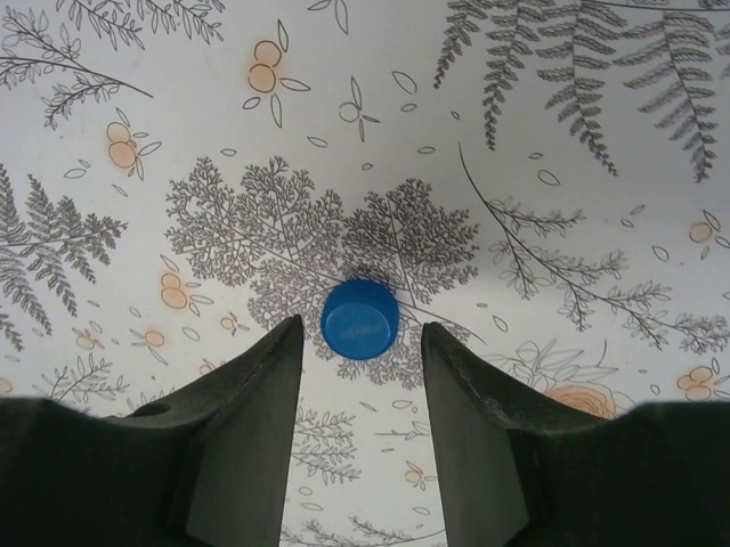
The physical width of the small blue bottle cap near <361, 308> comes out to 0.029 metres.
